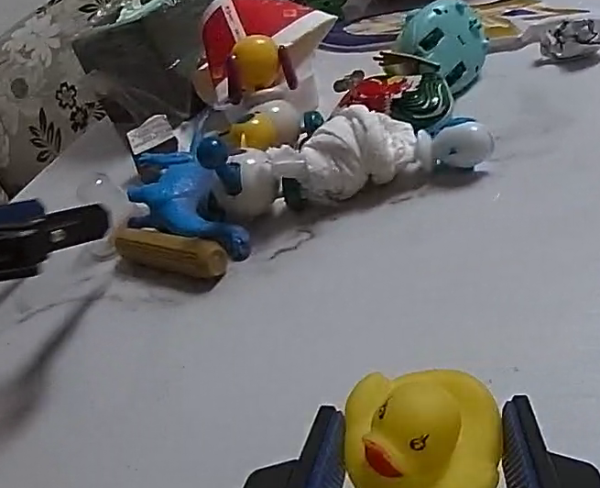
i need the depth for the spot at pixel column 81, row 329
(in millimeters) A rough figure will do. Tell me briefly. It's roughly 293 mm from the lens.
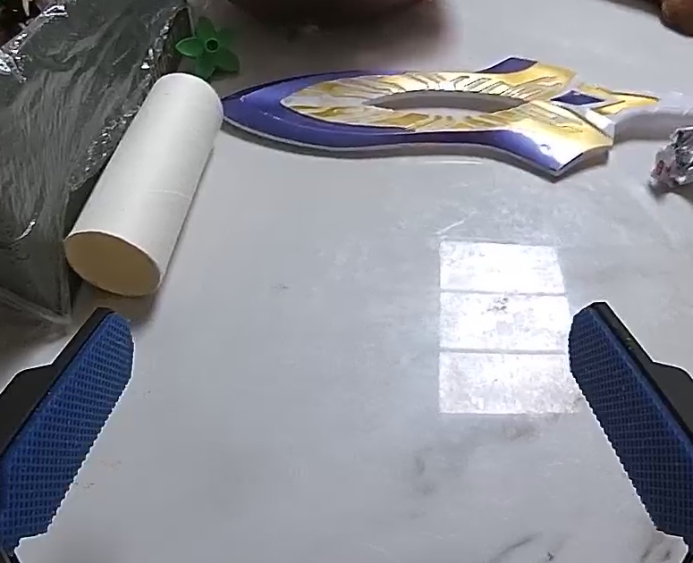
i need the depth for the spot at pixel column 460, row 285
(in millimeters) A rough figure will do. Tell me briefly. It's roughly 213 mm from the lens.
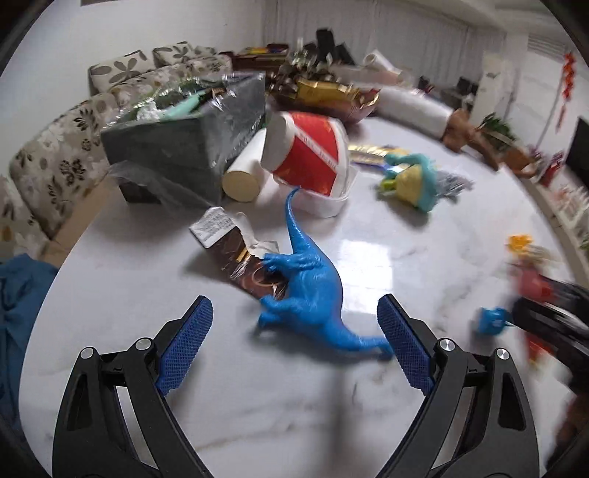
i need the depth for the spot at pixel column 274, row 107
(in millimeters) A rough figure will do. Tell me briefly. It's roughly 347 mm from the lens.
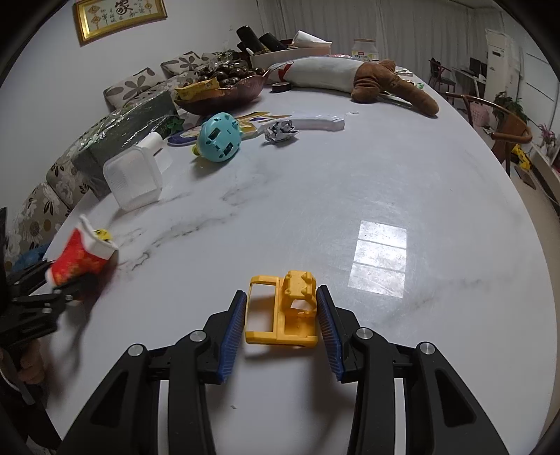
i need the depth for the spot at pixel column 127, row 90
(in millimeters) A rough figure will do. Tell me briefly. It's roughly 1007 mm from the lens.
